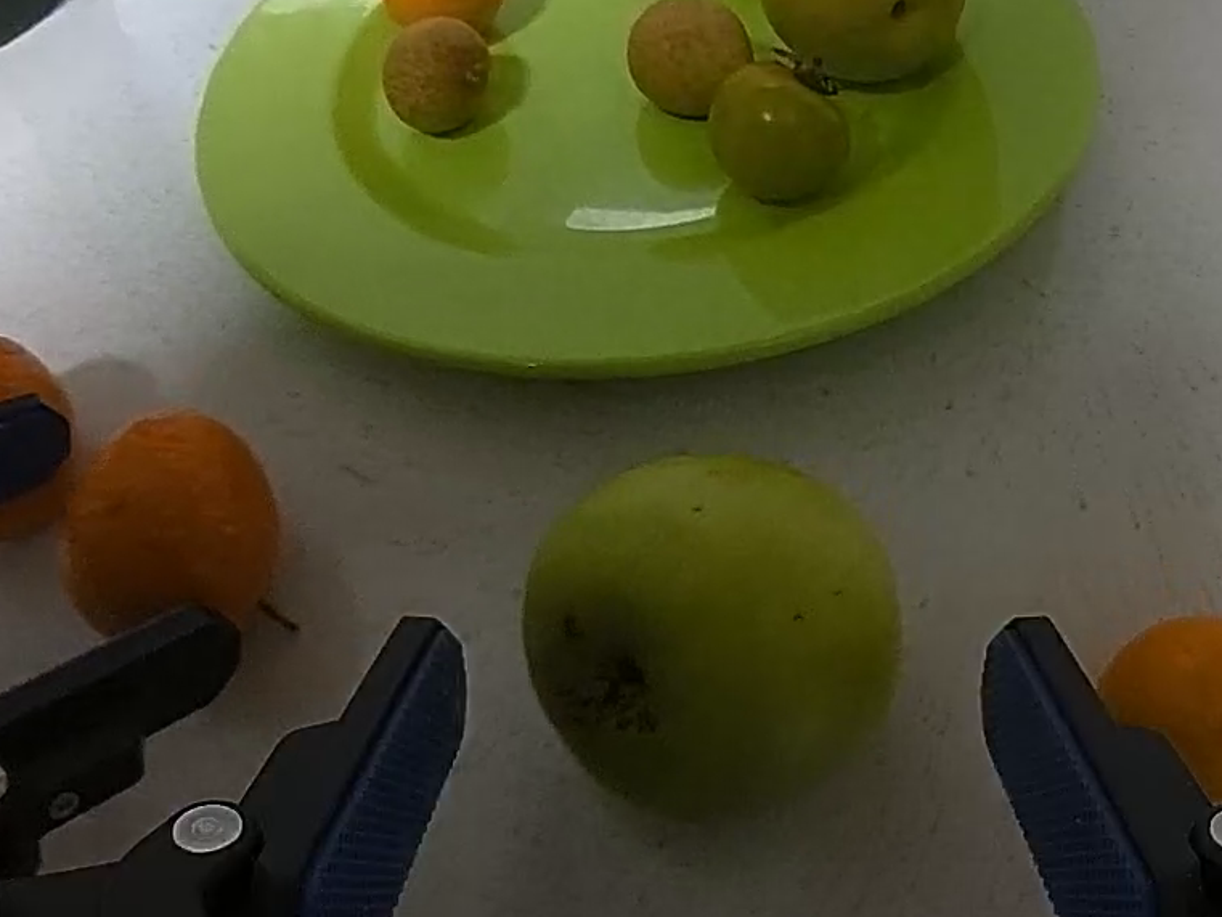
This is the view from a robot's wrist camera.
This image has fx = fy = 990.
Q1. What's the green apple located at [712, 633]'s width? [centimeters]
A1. ~4.7 cm

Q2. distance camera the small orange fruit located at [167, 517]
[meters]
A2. ~0.132 m

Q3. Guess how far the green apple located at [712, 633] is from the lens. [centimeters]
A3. ~11.1 cm

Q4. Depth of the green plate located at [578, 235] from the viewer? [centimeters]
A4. ~20.3 cm

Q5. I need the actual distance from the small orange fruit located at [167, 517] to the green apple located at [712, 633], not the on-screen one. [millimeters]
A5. ~86 mm

